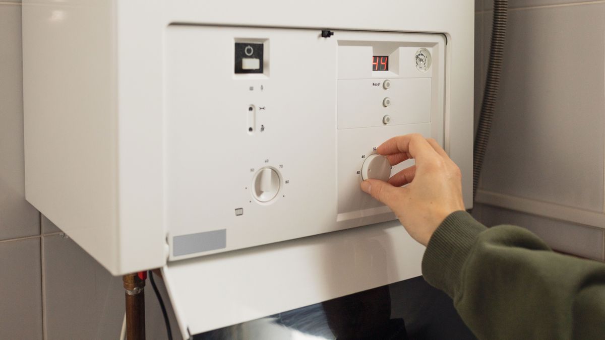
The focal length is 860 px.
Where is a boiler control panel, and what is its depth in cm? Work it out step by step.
Position in the image: (288, 129)
Edges: (164, 184), (445, 59)
Apparent size = sqrt((445 - 164)^2 + (184 - 59)^2) = 308 px
Actual size: about 34.0 cm
Depth = focal length * actual size / apparent size = 860 * 34.0 / 308 = 94.9 cm
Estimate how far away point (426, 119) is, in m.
1.085
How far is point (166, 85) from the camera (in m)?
0.871
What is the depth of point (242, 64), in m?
0.919
